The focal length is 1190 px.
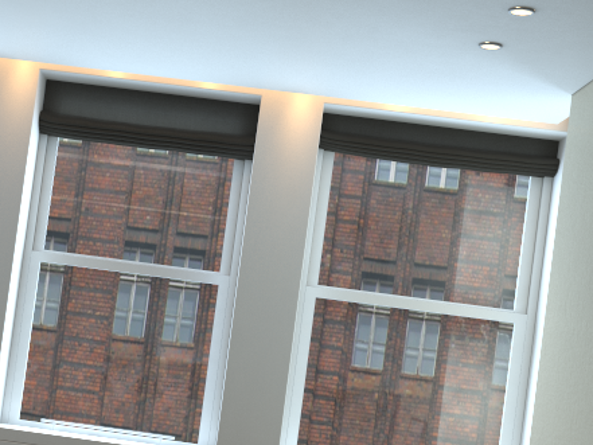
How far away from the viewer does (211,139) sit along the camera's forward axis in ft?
25.8

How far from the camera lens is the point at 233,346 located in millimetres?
7543

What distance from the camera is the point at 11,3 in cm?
614

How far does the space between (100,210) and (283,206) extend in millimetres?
1262

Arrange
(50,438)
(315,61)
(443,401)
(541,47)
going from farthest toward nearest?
(443,401) > (50,438) > (315,61) > (541,47)

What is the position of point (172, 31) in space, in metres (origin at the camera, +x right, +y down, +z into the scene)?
(-0.66, -1.01, 6.37)

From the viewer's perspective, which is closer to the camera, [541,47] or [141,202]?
[541,47]

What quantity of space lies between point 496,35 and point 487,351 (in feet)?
9.09

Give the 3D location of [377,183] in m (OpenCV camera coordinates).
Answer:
(0.53, -0.25, 8.08)

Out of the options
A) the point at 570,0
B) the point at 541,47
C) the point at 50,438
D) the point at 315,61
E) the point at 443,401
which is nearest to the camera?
the point at 570,0

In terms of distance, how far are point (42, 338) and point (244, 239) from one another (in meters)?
1.52

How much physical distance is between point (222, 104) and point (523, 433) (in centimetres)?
291

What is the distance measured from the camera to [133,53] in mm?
6937

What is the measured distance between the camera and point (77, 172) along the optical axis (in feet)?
26.1

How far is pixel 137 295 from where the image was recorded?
7868 mm

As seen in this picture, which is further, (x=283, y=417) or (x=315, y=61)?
(x=283, y=417)

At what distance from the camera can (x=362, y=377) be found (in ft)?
25.9

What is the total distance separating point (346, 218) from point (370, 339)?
0.82 metres

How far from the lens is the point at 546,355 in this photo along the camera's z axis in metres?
6.54

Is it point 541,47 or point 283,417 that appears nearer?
point 541,47

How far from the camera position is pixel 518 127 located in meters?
7.81

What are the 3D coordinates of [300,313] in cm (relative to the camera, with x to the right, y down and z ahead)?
(2, 61, 792)

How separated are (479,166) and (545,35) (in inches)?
91.6
